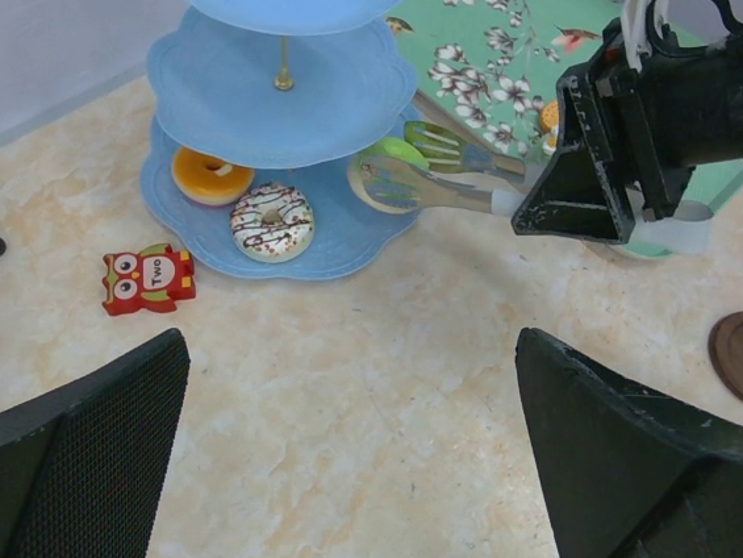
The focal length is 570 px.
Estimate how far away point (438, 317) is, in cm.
46.9
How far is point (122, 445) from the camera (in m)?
0.11
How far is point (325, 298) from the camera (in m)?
0.47
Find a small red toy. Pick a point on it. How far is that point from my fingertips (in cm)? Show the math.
Where the fingertips would meet: pixel (351, 343), depth ≈ 14.9 cm
Small red toy: pixel (150, 277), depth ≈ 45.2 cm
Forward = object depth - fingertip depth = 45.2 - 14.9 = 30.3 cm
Right of the fingertips ≈ -16.0 cm
Down from the fingertips ≈ -1.4 cm
Straight-line distance = sqrt(forward^2 + right^2 + down^2) = sqrt(30.3^2 + (-16.0)^2 + (-1.4)^2) = 34.3 cm
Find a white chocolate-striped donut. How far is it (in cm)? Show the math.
Location: (270, 217)
Edges: (232, 223), (313, 223)
Span in the image = 313 - 232 = 81 px
True span ≈ 6.7 cm
Distance from the camera = focal length * true span / span in the image = 570 * 6.7 / 81 = 47.1 cm
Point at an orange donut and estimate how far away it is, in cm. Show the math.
Location: (212, 180)
Edges: (173, 168), (245, 193)
Span in the image = sqrt((245 - 173)^2 + (193 - 168)^2) = 76 px
True span ≈ 6.5 cm
Distance from the camera = focal length * true span / span in the image = 570 * 6.5 / 76 = 48.8 cm
